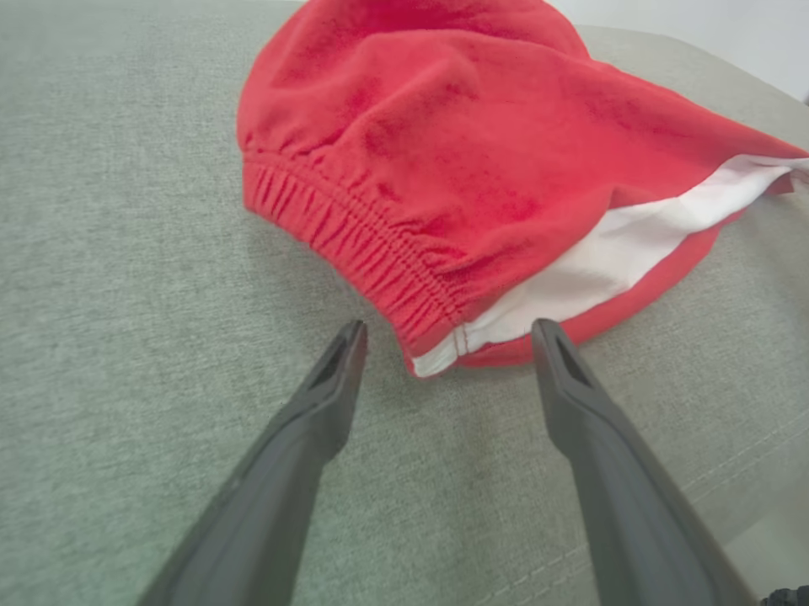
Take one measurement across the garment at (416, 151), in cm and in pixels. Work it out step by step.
Actual size ≈ 17.5 cm
Endpoints: (256, 60), (661, 292)
Size in the image = √((661 - 256)² + (292 - 60)²) = 467 px
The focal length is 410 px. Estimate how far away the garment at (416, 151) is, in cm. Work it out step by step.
Depth = focal length × actual size / size in the image = 410 × 17.5 / 467 = 15.4 cm
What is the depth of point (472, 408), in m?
0.138
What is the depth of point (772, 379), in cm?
18.3
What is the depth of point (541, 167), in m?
0.162
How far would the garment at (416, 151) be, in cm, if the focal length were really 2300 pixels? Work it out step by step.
Depth = focal length × actual size / size in the image = 2300 × 17.5 / 467 = 86.2 cm
